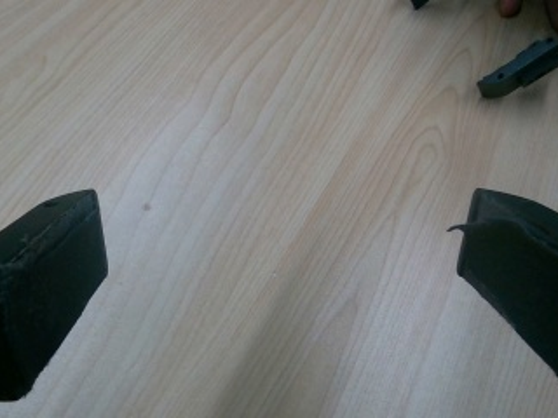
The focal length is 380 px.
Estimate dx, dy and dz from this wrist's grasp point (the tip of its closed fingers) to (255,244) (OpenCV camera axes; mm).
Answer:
(-15, 16, 78)

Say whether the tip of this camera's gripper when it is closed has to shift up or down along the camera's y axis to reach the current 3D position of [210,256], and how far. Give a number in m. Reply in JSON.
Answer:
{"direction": "down", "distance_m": 0.022}

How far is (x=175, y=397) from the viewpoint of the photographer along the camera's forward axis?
15.7 cm

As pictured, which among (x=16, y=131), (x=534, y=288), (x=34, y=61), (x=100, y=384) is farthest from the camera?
(x=34, y=61)

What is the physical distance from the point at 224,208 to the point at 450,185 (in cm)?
12.6

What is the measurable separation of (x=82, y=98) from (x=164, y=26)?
0.077 meters

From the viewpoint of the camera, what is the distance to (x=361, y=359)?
17.1 cm

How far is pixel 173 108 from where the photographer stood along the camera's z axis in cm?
22.2

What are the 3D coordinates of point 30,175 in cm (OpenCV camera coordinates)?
(-13.5, -1.8, 19.6)

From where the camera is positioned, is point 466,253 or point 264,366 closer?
point 466,253

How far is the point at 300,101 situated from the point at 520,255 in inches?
6.95

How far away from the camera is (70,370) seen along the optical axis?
0.516 ft

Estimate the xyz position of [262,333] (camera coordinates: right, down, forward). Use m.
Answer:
(-0.008, 0.057, 0.172)

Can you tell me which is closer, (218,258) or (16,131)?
(218,258)

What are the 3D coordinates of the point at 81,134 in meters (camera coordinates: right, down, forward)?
(-0.113, -0.042, 0.209)

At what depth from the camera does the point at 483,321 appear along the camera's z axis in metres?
0.183

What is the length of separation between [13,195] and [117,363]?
0.347 feet

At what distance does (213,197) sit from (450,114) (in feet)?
0.507

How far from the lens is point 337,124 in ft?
0.746

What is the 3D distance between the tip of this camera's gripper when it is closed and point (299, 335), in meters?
0.082

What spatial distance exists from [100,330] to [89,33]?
0.195 meters

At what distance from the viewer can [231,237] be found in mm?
190

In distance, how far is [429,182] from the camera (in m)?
0.215

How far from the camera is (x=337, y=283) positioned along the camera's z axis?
0.185 meters

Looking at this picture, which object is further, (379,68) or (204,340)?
(379,68)

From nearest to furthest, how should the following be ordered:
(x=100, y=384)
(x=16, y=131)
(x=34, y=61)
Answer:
(x=100, y=384), (x=16, y=131), (x=34, y=61)

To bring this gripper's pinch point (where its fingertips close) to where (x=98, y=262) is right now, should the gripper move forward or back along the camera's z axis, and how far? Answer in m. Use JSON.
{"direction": "back", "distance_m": 0.029}
